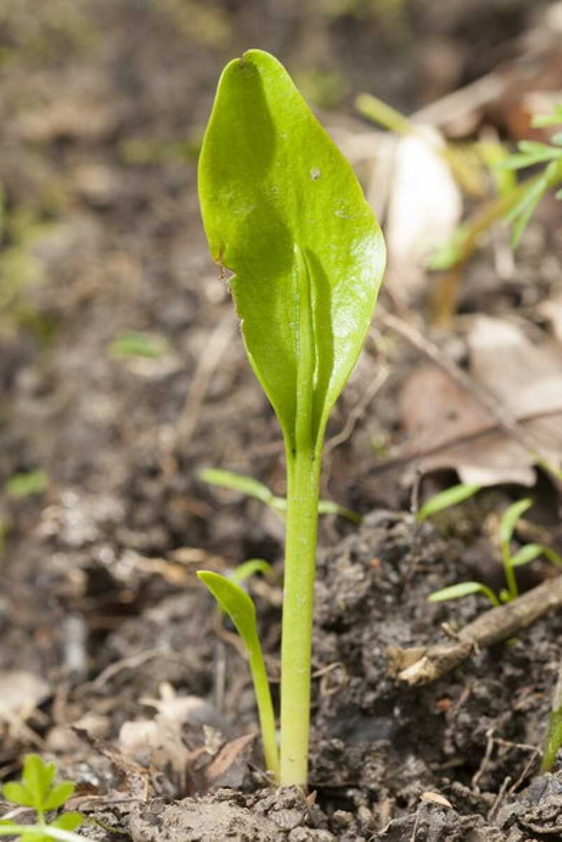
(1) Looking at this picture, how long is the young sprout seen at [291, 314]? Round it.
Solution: 4 inches
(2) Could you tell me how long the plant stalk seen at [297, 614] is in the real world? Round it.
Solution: 2 inches
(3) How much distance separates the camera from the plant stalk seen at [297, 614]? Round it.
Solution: 7 inches
